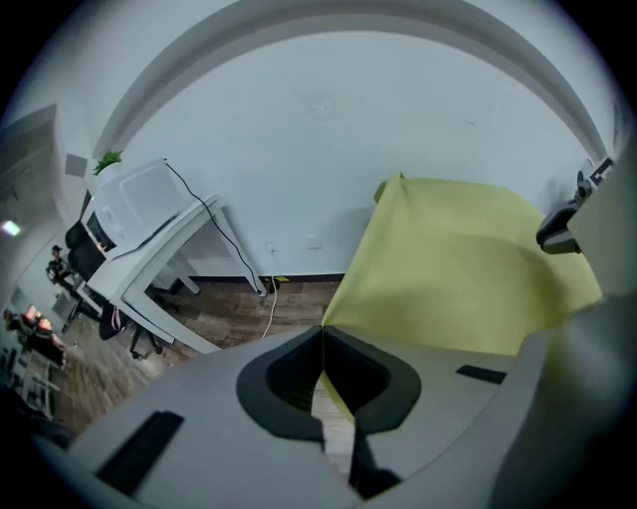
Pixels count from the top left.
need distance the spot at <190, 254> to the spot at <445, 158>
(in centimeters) Straight line: 169.2 cm.
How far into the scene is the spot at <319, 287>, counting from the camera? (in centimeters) The spot at <319, 287> sits about 101.1 cm away.
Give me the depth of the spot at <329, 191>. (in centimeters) I'd say 64.4 cm.
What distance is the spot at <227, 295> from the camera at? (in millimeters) Depth: 1070 mm.
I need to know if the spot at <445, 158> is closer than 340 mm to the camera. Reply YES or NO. NO
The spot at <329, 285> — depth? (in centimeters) It's 100.8 cm away.
